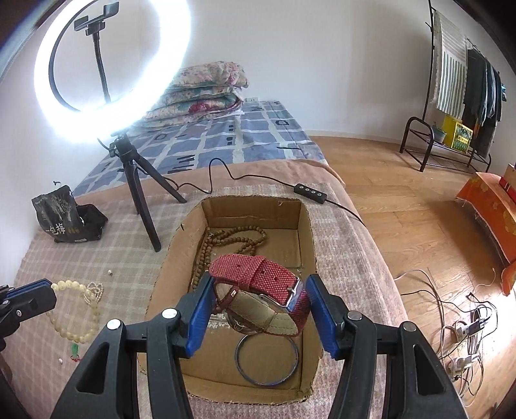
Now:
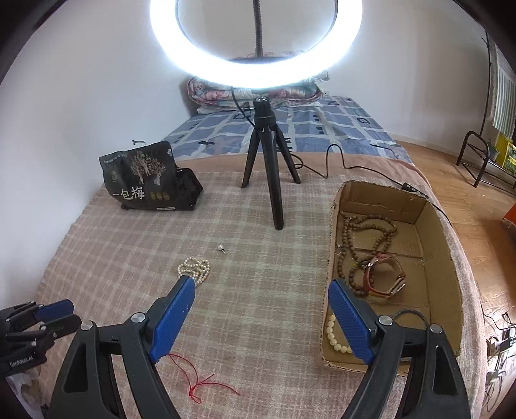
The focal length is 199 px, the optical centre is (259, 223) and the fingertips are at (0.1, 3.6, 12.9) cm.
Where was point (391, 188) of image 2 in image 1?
[254, 196]
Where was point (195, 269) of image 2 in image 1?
[93, 291]
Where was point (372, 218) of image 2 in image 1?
[241, 230]
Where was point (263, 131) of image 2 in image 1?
[127, 166]
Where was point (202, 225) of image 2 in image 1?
[102, 253]
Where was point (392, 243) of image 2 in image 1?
[258, 255]
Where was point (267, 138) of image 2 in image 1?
[130, 172]
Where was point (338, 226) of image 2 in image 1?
[199, 244]
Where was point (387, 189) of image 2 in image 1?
[249, 199]
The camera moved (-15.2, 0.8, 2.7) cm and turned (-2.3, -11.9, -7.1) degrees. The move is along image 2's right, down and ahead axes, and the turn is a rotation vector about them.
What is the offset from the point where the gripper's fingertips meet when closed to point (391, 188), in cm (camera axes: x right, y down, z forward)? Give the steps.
Match in image 1: (254, 196)
Lens distortion: too large to triangulate
Depth by eye: about 26.3 cm
Right of the camera: about 21.2 cm
Down from the camera: about -5.7 cm
From the fingertips = (right, down, depth) - fingertips = (21.2, -5.7, 26.3) - (0.1, 3.6, 12.9) = (21.1, -9.3, 13.4) cm
If I closed now, would that point be between the fingertips? no
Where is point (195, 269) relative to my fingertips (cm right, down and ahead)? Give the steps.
Match in image 1: (93, 291)
Lens distortion: too large to triangulate
Depth by eye: about 27.8 cm
Right of the camera: about -9.5 cm
Down from the camera: about 6.7 cm
From the fingertips = (right, down, depth) - fingertips = (-9.5, 6.7, 27.8) - (0.1, 3.6, 12.9) = (-9.6, 3.1, 14.9) cm
If I closed now, would that point be between the fingertips? no
